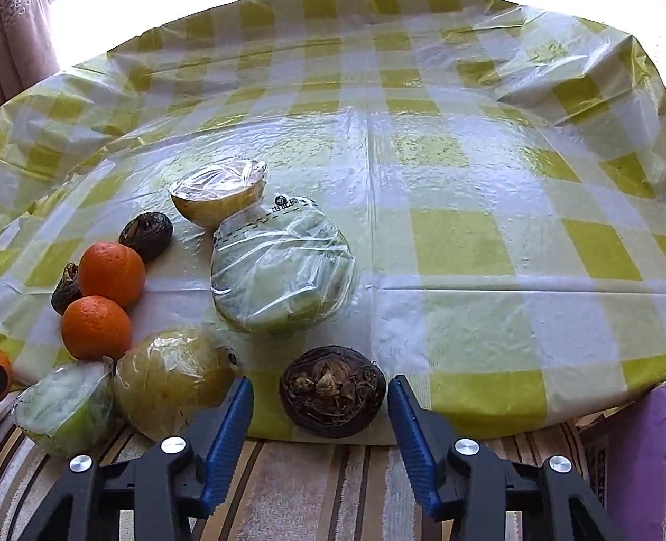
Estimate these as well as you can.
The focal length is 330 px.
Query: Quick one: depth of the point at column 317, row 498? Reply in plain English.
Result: The estimated depth of the point at column 317, row 498 from the camera is 3.8 in.
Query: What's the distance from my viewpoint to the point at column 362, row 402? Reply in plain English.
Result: The camera is separated from the point at column 362, row 402 by 4.3 in.
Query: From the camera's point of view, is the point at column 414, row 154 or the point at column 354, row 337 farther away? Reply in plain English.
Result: Of the point at column 354, row 337 and the point at column 414, row 154, the more distant from the viewpoint is the point at column 414, row 154.
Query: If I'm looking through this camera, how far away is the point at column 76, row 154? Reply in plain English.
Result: The distance from the camera to the point at column 76, row 154 is 14.8 in.
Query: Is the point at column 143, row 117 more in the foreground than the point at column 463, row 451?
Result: no
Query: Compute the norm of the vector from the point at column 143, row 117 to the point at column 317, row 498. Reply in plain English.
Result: The 3D distance between the point at column 143, row 117 and the point at column 317, row 498 comes to 23.2 in.
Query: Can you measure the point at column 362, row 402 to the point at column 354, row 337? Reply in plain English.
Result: As the crow flies, the point at column 362, row 402 to the point at column 354, row 337 is 1.6 in.
